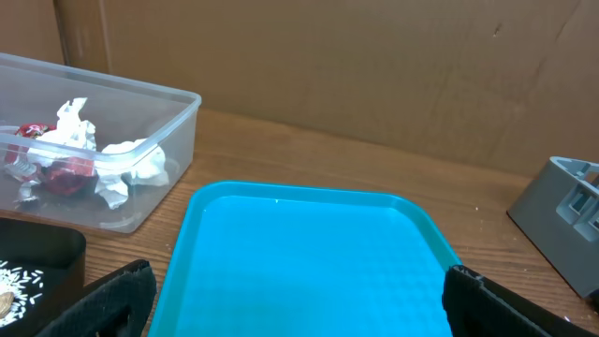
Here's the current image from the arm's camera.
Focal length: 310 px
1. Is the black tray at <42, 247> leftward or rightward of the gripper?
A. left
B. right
A. left
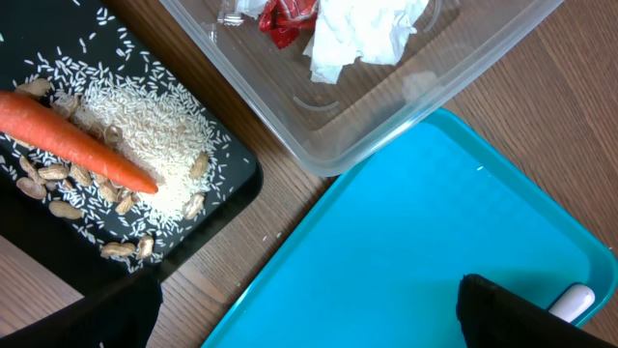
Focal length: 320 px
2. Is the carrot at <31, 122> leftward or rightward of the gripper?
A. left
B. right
A. left
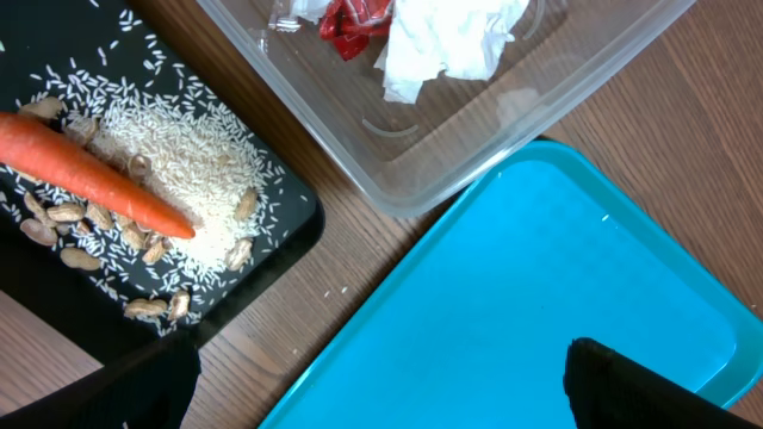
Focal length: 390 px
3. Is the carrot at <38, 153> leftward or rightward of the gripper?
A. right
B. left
B. left
